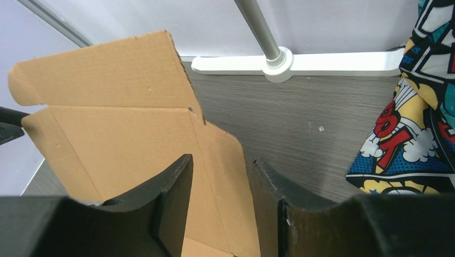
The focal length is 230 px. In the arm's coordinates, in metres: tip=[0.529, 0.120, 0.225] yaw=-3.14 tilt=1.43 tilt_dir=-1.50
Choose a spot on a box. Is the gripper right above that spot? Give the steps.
Box: pixel (78, 80)
Spot straight below the gripper: (287, 216)
Error right in the picture ≈ -0.129 m
Error up in the picture ≈ 0.089 m
Picture right, in the arm's axes = (cos(yaw), sin(yaw)) = (cos(-3.14), sin(-3.14)) = (-1.000, -0.002)
Picture up, in the arm's axes = (-sin(yaw), cos(yaw)) = (0.002, -1.000)
Move = error right × picture right + error up × picture up = -0.129 × (-1.000, -0.002) + 0.089 × (0.002, -1.000) = (0.129, -0.089) m
Target = tip + move = (0.529, 0.120) + (0.129, -0.089) = (0.658, 0.031) m
Distance to move = √(0.129² + (-0.089)²) = 0.157 m
Lined up (within 0.02 m)? 0.157 ≥ 0.02, so no
